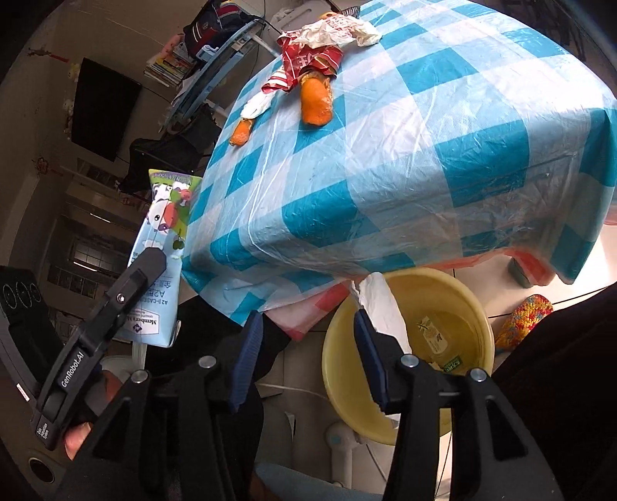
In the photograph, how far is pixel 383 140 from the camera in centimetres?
12.5

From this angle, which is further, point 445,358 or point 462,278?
point 462,278

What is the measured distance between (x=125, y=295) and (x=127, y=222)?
15.210ft

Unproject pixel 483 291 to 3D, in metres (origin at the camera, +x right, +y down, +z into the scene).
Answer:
(0.351, 0.065, 0.378)

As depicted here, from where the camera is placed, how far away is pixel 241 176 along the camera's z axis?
248 millimetres

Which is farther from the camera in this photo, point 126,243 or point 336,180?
point 126,243

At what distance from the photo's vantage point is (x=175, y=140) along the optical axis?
2.970 feet

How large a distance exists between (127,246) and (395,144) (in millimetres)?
5104

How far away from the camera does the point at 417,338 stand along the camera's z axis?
1.334ft

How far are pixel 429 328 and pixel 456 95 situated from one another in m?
0.400

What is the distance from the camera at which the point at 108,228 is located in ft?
10.780

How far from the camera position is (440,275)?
0.781 feet

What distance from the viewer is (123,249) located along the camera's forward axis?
12.327 ft

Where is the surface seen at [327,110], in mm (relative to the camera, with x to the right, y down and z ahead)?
(16, -125, 171)

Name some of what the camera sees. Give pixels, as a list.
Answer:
- white plastic bag (380,308)
- yellow basin (455,305)
- colourful slipper (525,316)

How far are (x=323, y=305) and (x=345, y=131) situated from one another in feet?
0.970

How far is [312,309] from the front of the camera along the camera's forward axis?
15.38 inches
